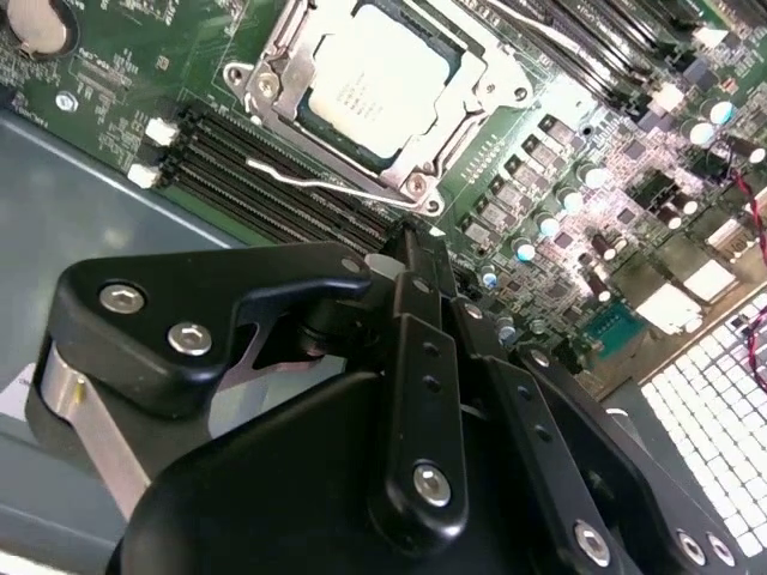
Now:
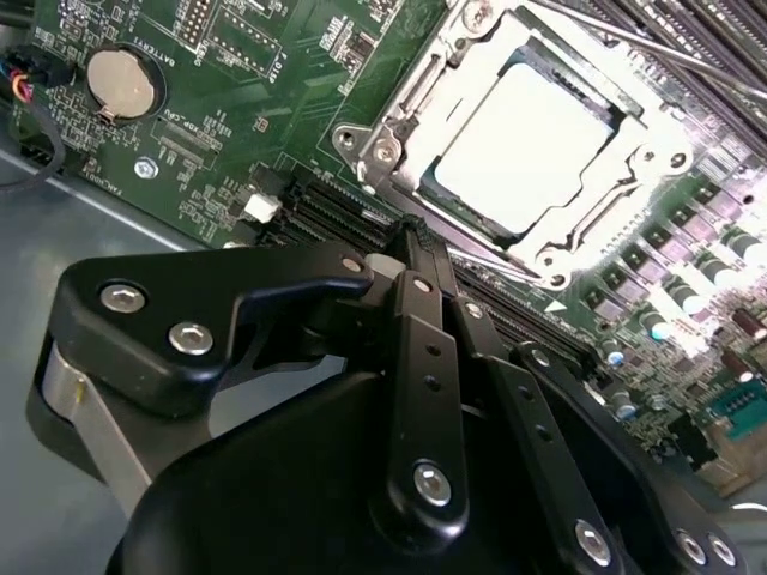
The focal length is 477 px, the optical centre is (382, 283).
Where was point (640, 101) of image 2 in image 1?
[479, 39]
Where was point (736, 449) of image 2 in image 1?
[605, 367]
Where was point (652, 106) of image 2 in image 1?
[490, 44]
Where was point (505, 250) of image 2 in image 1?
[378, 176]
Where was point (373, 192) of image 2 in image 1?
[260, 122]
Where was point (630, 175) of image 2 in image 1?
[480, 107]
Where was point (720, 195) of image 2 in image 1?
[557, 125]
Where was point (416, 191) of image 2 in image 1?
[295, 120]
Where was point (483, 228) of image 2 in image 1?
[356, 154]
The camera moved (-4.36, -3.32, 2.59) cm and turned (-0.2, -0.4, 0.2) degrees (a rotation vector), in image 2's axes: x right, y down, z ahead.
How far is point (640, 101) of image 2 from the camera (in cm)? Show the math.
Match in image 1: (479, 39)
Lens distortion: small
Corrected for the turn = (479, 39) rotated by (0.2, 0.4, -0.2) degrees = (482, 36)
Disparity in x = 482 - 640 = -158 px
Pixels from centre = 482 - 382 = 100 px
Depth = (focal length * move right - pixels from centre * move ahead) / disparity = (477 * (-4.36) - 100 * 2.59) / (-158) = (-2079.72 - 259) / (-158) = -2338.72 / (-158) = 14.8 cm
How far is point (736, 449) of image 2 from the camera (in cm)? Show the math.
Match in image 1: (605, 367)
Lens distortion: small
Corrected for the turn = (605, 367) rotated by (0.2, 0.4, -0.2) degrees = (609, 365)
Disparity in x = 609 - 736 = -127 px
Pixels from centre = 609 - 382 = 227 px
Depth = (focal length * move right - pixels from centre * move ahead) / disparity = (477 * (-4.36) - 227 * 2.59) / (-127) = (-2079.72 - 587.93) / (-127) = -2667.65 / (-127) = 21.0 cm
